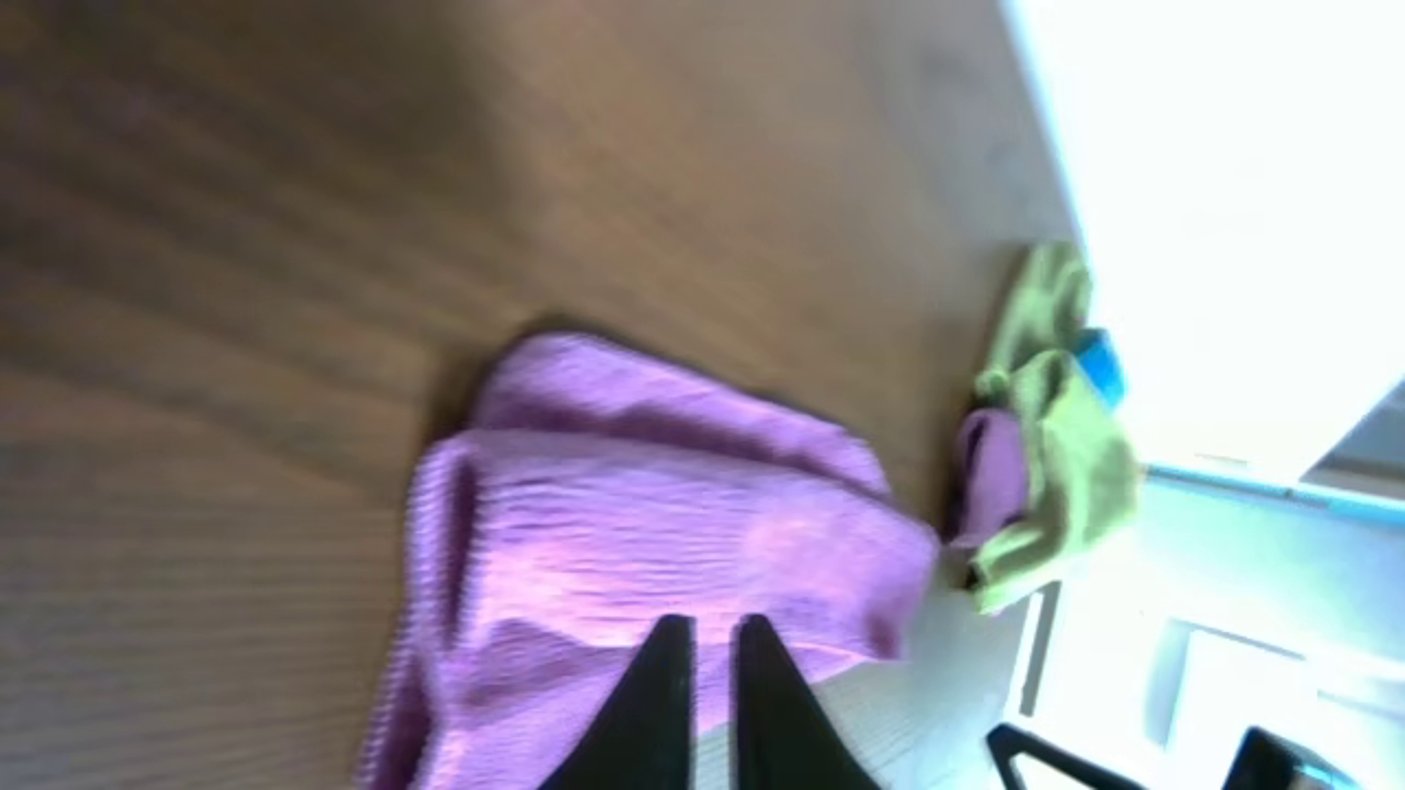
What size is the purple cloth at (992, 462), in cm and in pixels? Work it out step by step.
Physical size: about 9.9 cm
Opposite edges: (988, 538), (996, 409)
Size in the image = sqrt((996 - 988)^2 + (538 - 409)^2) = 129 px
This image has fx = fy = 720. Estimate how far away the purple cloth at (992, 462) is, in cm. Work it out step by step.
Distance from the camera = focal length * physical size / size in the image = 720 * 9.9 / 129 = 55.3 cm
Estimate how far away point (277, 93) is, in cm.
12.8
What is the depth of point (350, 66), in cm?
13.7
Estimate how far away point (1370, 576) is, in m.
2.49
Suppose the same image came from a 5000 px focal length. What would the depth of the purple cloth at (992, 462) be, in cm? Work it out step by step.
Distance from the camera = focal length * physical size / size in the image = 5000 * 9.9 / 129 = 383.7 cm
